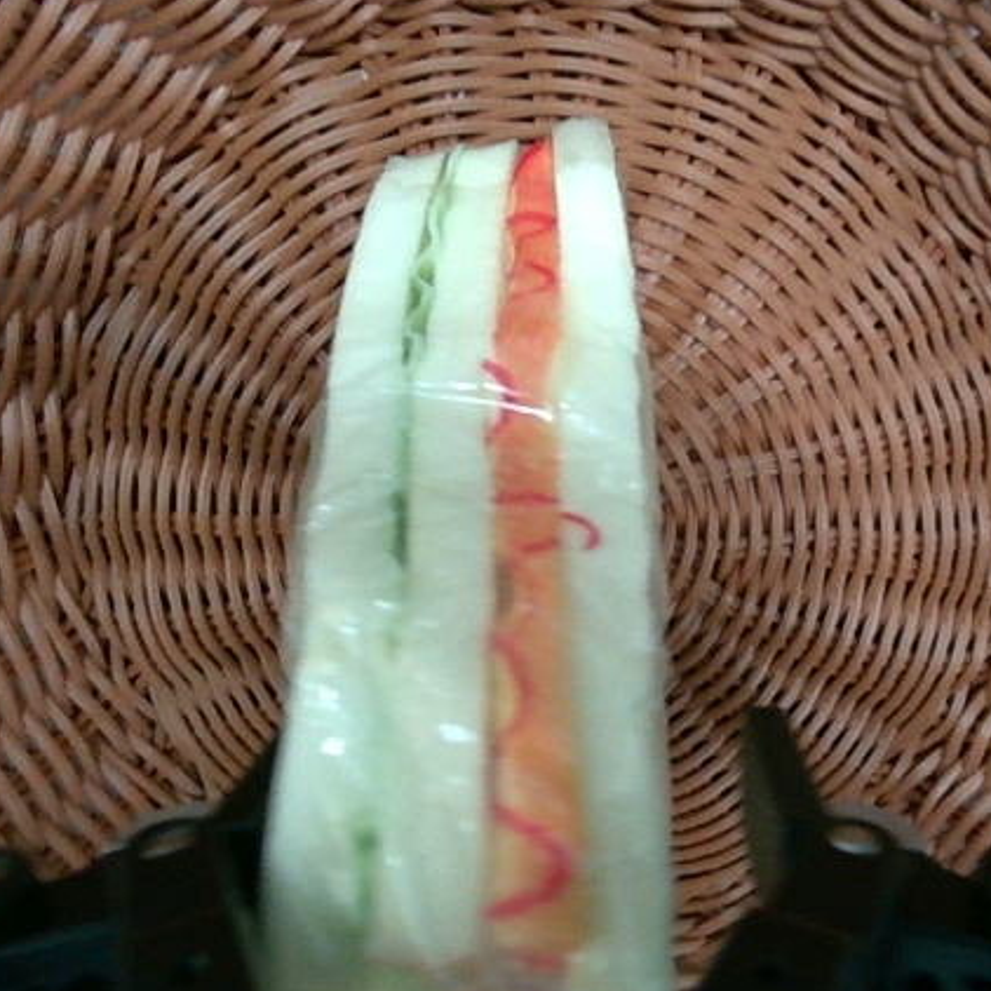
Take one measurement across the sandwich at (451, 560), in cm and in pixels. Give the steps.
Physical span ≈ 5.4 cm
Edge pixels: (294, 560), (658, 560)
Span in the image = 658 - 294 = 364 px
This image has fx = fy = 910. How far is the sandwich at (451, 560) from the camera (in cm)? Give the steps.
Distance from the camera = focal length · physical span / span in the image = 910 · 5.4 / 364 = 13.5 cm
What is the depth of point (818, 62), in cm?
18.7
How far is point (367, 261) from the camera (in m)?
0.156
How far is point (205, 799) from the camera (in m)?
0.220
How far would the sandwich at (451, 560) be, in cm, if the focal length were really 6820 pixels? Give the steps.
Distance from the camera = focal length · physical span / span in the image = 6820 · 5.4 / 364 = 101.2 cm
